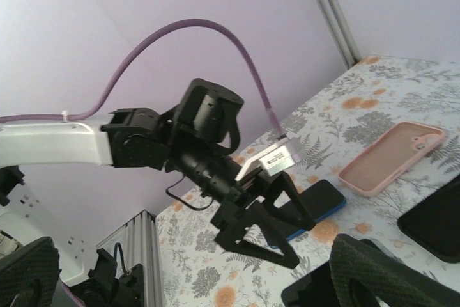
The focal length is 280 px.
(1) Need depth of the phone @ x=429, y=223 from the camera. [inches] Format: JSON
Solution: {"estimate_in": 13.3}
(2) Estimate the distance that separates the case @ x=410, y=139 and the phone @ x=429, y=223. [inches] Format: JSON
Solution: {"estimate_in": 6.5}
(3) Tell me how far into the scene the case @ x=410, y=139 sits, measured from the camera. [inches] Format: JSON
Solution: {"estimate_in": 17.4}
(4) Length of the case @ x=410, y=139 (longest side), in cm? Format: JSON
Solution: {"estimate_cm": 15.8}
